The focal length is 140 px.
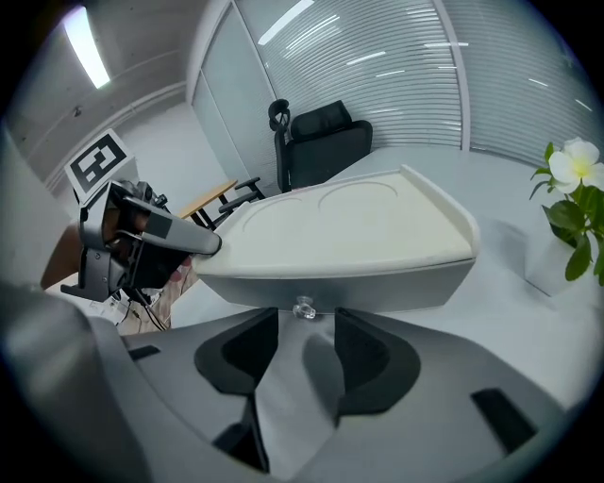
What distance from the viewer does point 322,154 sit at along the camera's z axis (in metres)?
0.709

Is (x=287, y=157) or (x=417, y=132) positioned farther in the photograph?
(x=287, y=157)

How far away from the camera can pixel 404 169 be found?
13.8 cm

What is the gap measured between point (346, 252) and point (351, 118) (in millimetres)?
804

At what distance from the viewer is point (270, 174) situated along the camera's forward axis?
1492mm

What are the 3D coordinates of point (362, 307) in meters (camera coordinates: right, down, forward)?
(0.047, 0.055, 0.106)

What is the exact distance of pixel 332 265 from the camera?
86 millimetres

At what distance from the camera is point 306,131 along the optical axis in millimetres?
710

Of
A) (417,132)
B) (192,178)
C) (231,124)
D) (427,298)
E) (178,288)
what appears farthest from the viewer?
(192,178)

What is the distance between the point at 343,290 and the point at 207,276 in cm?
13.3

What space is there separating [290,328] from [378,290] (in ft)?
0.299

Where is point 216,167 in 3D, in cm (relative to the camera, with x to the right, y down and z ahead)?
(-174.8, -141.6, 236.2)

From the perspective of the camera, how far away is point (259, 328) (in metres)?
0.072

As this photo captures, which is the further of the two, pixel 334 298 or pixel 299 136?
pixel 299 136

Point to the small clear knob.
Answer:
(304, 308)

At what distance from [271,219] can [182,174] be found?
310.7 centimetres

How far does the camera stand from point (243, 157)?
163.9 cm

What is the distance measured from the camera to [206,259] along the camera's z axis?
0.138 metres
